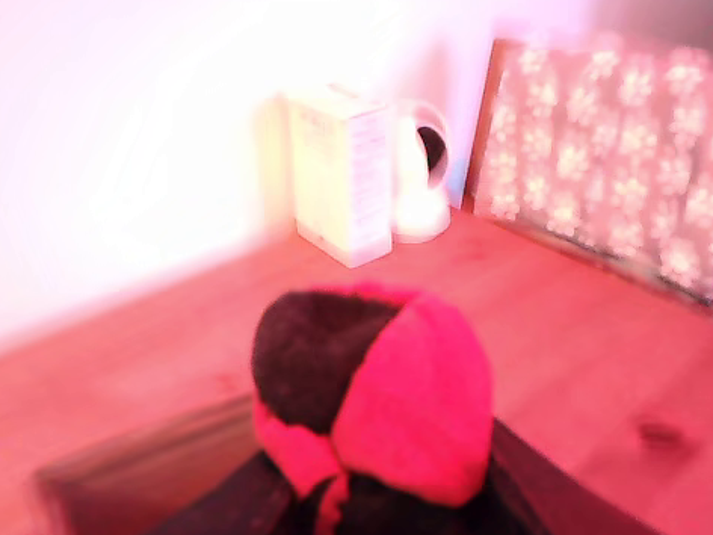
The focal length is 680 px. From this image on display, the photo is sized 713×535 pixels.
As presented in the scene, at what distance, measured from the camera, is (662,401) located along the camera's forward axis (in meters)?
0.521

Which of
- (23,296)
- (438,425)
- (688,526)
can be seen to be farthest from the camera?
(23,296)

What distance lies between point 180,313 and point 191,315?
0.011 meters

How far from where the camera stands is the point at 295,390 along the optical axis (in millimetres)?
94

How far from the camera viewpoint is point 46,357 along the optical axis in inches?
23.16

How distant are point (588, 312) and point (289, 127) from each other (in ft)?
1.135

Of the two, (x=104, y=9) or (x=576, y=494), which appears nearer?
(x=576, y=494)

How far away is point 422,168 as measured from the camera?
714mm

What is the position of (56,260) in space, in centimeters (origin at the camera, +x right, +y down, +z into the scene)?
(-25.8, -0.6, 59.2)

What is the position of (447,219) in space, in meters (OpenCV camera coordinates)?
(0.104, -0.054, 0.770)

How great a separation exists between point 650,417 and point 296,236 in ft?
1.347

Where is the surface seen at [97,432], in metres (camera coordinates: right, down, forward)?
(-0.192, 0.123, 0.510)

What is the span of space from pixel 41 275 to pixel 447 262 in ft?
1.257

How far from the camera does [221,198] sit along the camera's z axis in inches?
26.68

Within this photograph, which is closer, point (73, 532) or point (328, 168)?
point (73, 532)

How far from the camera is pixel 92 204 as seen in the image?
1.950 ft

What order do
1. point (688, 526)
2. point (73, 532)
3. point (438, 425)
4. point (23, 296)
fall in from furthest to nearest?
1. point (23, 296)
2. point (688, 526)
3. point (73, 532)
4. point (438, 425)

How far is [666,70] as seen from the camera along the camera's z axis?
0.641 m

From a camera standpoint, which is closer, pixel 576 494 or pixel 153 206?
pixel 576 494

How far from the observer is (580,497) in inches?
3.50

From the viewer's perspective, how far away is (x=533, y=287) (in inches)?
26.03

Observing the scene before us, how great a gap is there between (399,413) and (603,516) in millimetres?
28

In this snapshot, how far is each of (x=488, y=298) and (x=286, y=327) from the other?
1.853ft
